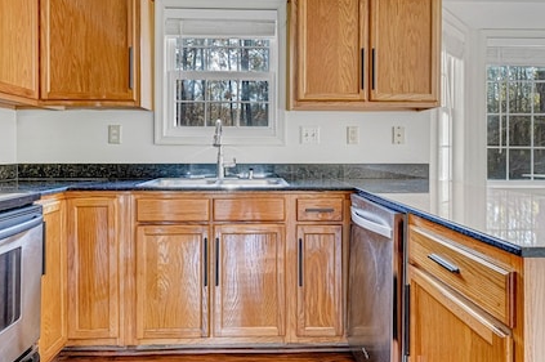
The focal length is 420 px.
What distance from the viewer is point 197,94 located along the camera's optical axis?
282 centimetres

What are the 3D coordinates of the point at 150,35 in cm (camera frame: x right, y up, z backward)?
(-77, 91, -257)

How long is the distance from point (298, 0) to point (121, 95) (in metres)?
1.14

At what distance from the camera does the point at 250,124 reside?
283 cm

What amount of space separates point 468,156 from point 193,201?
6.60ft

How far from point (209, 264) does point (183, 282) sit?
0.16m

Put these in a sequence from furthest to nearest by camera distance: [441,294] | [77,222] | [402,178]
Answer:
1. [402,178]
2. [77,222]
3. [441,294]

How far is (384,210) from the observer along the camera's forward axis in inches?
65.4

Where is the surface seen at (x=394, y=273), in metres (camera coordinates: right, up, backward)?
(0.44, -0.33, -1.56)

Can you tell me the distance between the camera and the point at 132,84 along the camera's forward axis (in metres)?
2.34

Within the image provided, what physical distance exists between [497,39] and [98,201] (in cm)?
291

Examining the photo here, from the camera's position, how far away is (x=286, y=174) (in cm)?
277

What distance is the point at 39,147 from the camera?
8.80 feet

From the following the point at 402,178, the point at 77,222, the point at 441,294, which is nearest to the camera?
the point at 441,294

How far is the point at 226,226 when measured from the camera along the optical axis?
2.18 meters

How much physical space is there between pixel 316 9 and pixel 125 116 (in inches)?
54.0

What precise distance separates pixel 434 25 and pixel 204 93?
59.0 inches

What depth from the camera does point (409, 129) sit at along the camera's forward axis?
2800mm

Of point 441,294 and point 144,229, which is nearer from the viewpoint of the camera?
point 441,294

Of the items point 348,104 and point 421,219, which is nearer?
point 421,219

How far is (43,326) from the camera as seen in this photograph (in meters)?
1.98

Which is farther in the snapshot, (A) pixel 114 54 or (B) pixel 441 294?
(A) pixel 114 54

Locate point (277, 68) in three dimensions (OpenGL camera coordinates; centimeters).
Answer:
(3, 75, -276)
